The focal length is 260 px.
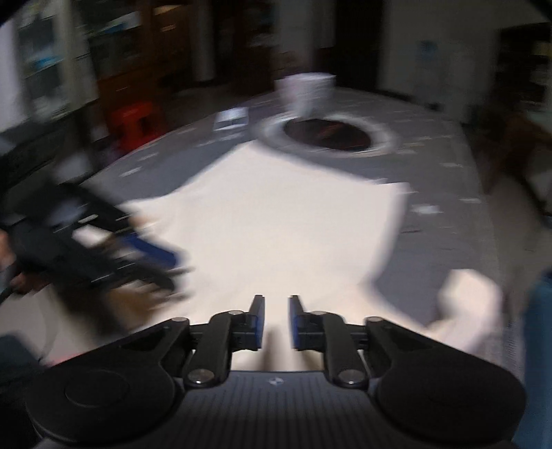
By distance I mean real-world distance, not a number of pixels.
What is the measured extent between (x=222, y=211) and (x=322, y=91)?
468 mm

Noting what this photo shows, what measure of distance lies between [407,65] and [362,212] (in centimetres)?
478.9

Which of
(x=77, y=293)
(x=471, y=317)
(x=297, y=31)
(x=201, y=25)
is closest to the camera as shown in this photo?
(x=471, y=317)

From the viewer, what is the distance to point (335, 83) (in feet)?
13.246

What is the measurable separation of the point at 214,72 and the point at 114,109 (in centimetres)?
311.2

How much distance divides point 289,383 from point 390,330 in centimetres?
4.3

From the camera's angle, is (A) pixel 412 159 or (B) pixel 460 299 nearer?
(B) pixel 460 299

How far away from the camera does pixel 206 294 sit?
22.7 cm

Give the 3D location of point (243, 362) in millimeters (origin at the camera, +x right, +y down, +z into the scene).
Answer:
(-25, 96, 181)

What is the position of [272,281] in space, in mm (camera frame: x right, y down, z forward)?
(-3, 40, 237)

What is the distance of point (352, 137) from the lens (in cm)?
52.9

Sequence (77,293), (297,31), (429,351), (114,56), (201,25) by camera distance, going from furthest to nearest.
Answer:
1. (201,25)
2. (297,31)
3. (114,56)
4. (77,293)
5. (429,351)

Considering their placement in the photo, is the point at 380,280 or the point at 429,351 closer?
the point at 429,351

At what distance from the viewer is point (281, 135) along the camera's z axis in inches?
20.62

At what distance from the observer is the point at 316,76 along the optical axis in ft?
1.790

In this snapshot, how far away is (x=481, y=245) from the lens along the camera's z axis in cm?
27.7

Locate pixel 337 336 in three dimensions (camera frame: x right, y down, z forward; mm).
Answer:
(21, 32, 79)

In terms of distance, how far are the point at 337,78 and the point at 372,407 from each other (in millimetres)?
5076

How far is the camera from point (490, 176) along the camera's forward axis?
5.120ft

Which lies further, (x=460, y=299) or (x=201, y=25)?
(x=201, y=25)

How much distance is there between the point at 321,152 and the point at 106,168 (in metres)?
0.450

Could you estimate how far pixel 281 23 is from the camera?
3.071 meters

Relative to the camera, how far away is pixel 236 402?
0.045 metres
